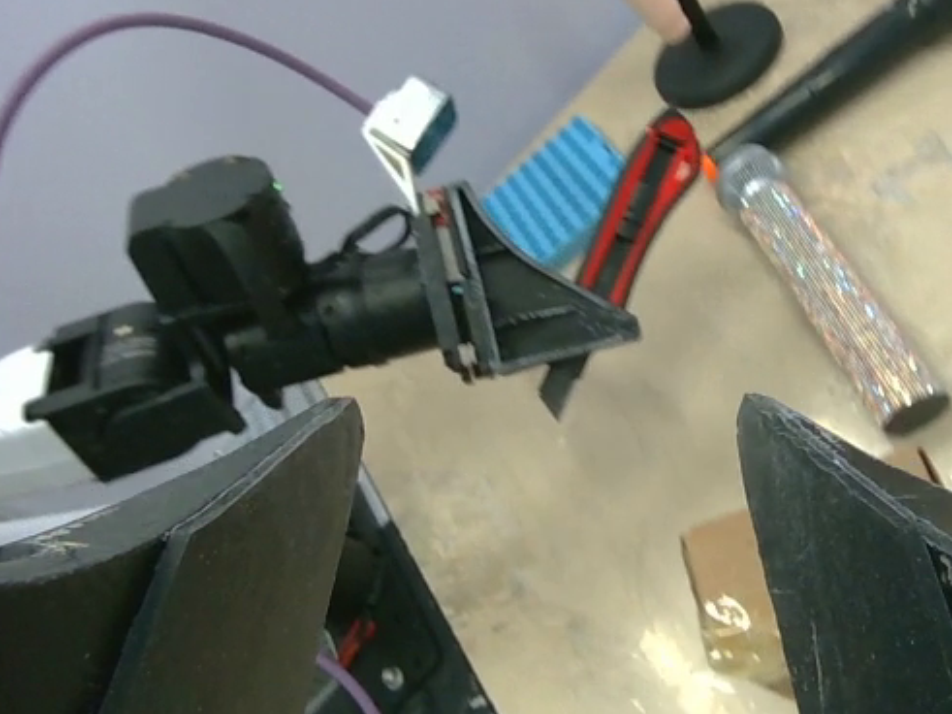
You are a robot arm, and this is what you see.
[request] If the camera pans left, does the box at (737, 619) leave the frame earlier or later than whatever is at the centre right now?
[reply] earlier
[request] Which direction, left or right, do you sweep the glittery cylinder at (900, 392) to get it farther from the gripper, as the camera sees it?
[reply] right
[request] The box at (737, 619) would vanish from the frame earliest under a pan in which direction, right or left?
[reply] left
